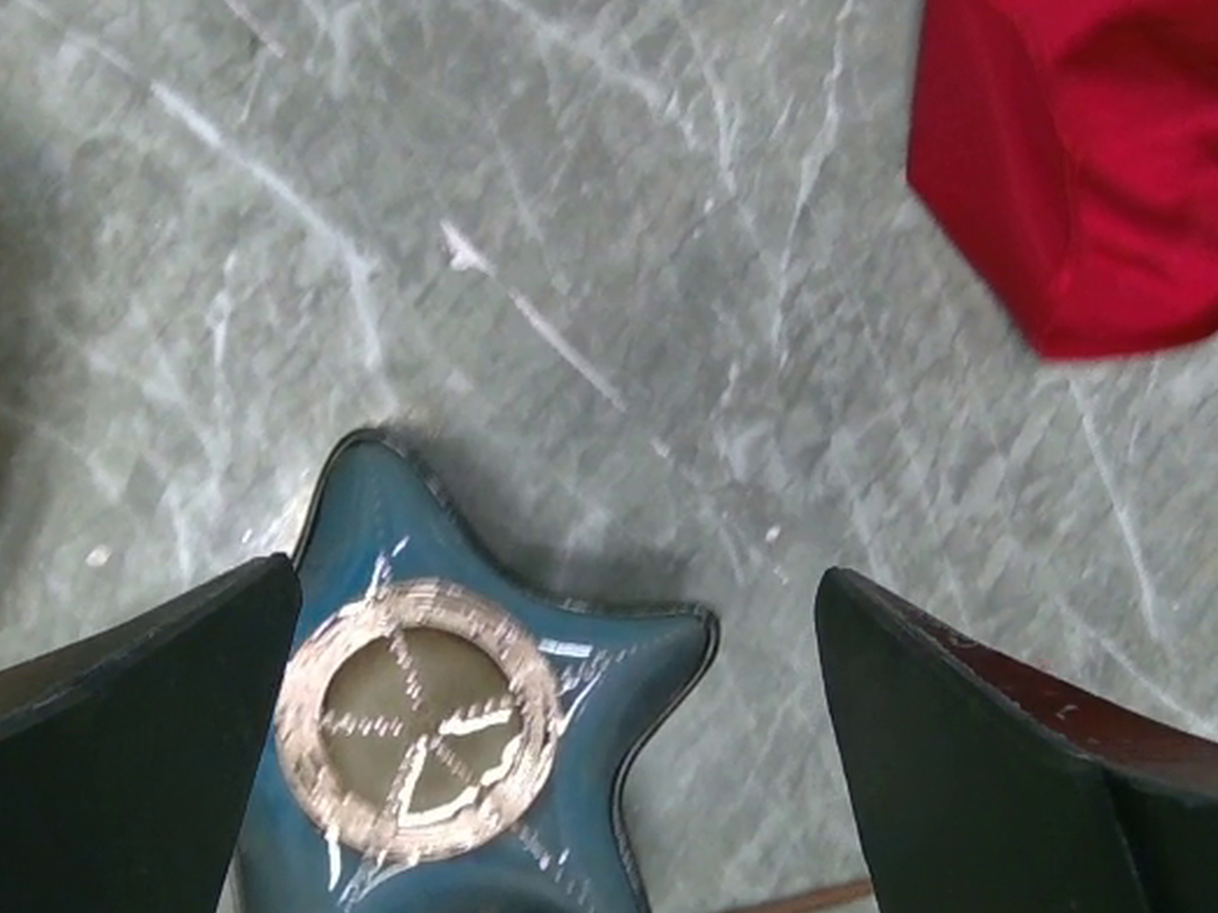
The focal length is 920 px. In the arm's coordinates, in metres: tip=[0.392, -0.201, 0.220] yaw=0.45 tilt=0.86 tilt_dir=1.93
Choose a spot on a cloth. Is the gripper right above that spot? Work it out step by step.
Cloth: pixel (1121, 152)
Where the gripper would land: (525, 511)
Offset right in the image ≈ 0.238 m
Offset up in the image ≈ 0.145 m
Image right, in the arm's axes = (cos(yaw), sin(yaw)) = (cos(0.45), sin(0.45)) = (0.900, 0.435)
Image up, in the arm's axes = (-sin(yaw), cos(yaw)) = (-0.435, 0.900)
Move = offset right * image right + offset up * image up = 0.238 * (0.900, 0.435) + 0.145 * (-0.435, 0.900) = (0.151, 0.234) m
Target = tip + move = (0.392, -0.201) + (0.151, 0.234) = (0.543, 0.033) m
Distance to move = sqrt(0.151^2 + 0.234^2) = 0.278 m
Lined up (within 0.02 m)? 0.278 >= 0.02, so no
